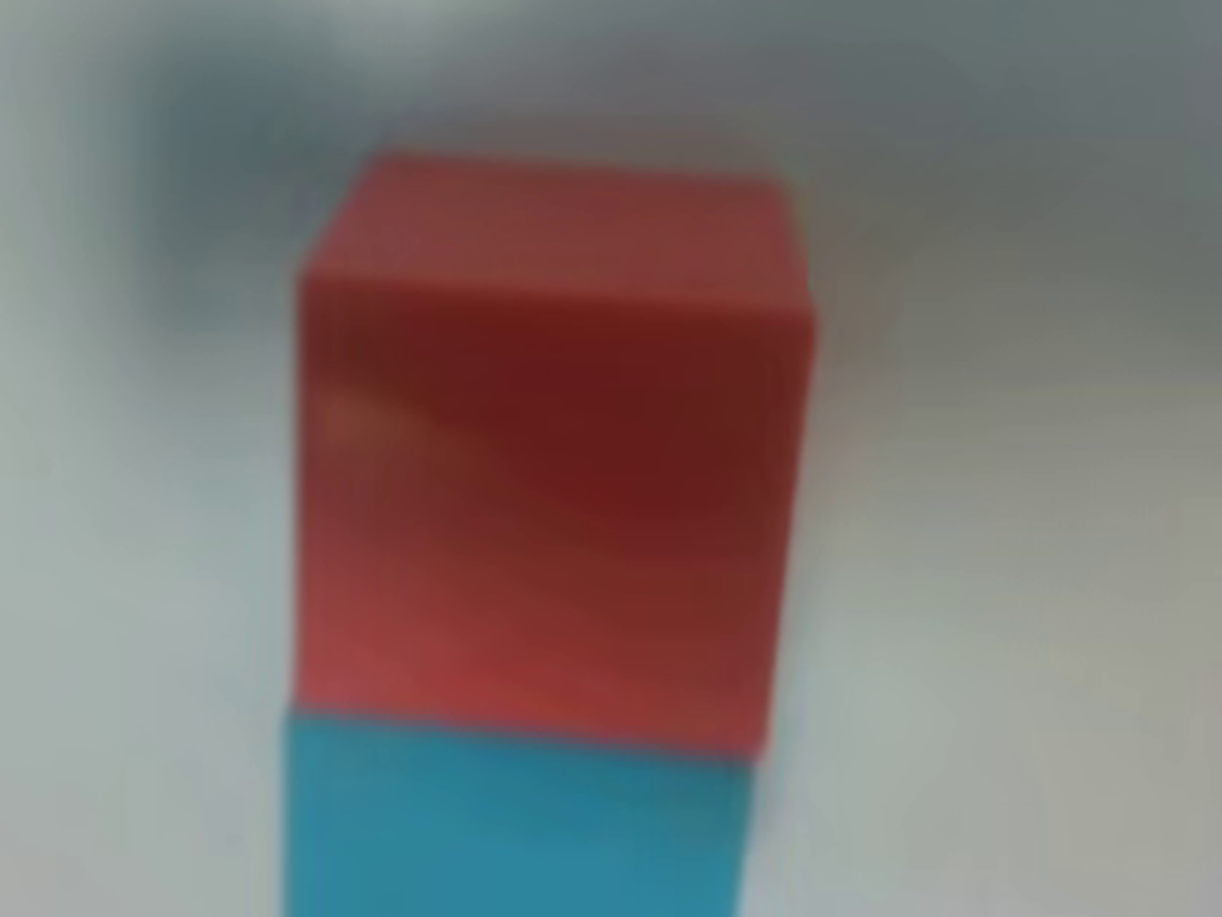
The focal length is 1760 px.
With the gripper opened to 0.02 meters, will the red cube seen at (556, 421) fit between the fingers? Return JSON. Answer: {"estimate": false}
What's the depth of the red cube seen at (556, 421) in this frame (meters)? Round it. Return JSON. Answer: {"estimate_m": 0.15}
